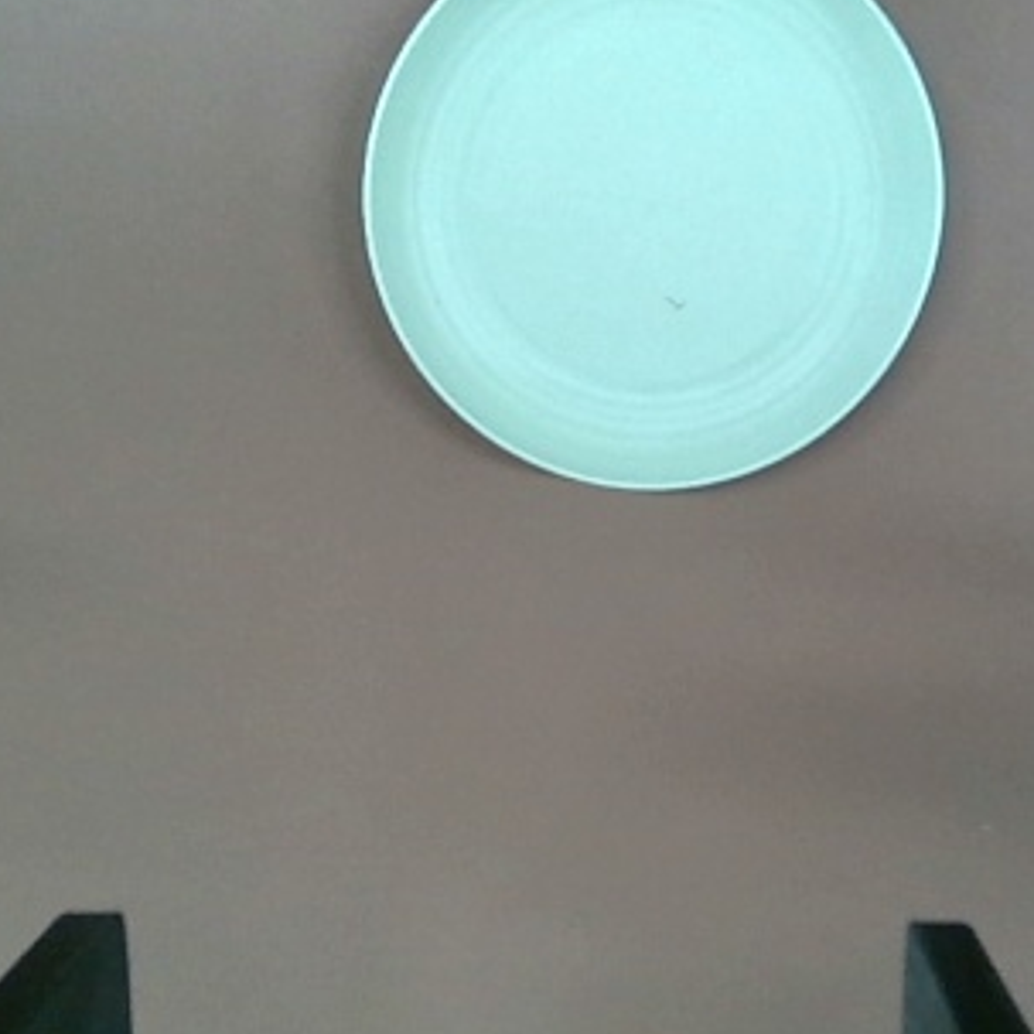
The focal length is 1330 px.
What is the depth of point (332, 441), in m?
0.559
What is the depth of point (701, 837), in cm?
60.4
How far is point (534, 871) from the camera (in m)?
0.607
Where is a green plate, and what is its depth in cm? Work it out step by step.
Pixel: (656, 148)
Opposite edges: (366, 196), (943, 196)
Span in pixels = 943 - 366 = 577 px
True span ≈ 22.6 cm
Distance from the camera = focal length * true span / span in pixels = 1330 * 22.6 / 577 = 52.1 cm
